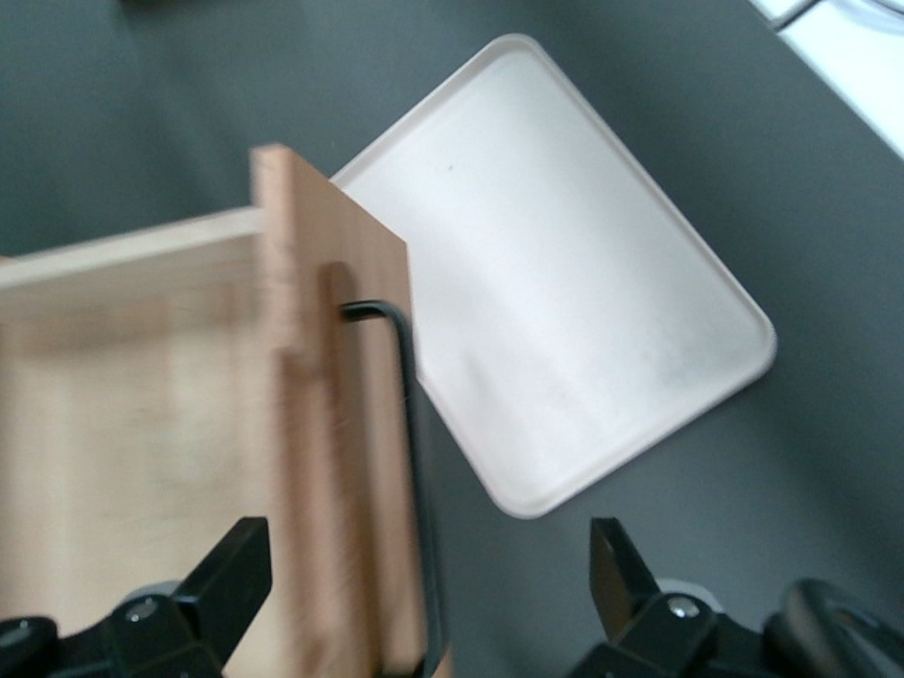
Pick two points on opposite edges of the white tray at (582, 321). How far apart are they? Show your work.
Actual span ~ 39.8 cm
Edges: (424, 101), (652, 443)
Span in the image = sqrt((652 - 424)**2 + (443 - 101)**2) = 411 px
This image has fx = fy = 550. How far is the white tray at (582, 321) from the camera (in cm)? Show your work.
Depth = focal length * actual span / span in the image = 550 * 39.8 / 411 = 53.3 cm
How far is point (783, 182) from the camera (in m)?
0.455
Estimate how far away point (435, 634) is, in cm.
19.9
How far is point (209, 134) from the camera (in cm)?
62.8
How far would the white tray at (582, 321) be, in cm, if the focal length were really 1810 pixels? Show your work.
Depth = focal length * actual span / span in the image = 1810 * 39.8 / 411 = 175.3 cm
